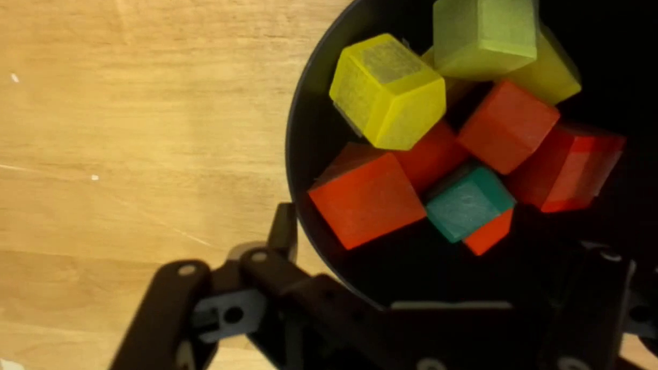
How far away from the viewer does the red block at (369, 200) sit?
18.7 cm
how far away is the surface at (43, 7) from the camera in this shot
23.4 cm
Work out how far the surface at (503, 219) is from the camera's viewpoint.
19.0 cm
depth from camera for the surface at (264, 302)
11.0 cm
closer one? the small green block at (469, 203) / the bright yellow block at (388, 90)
the bright yellow block
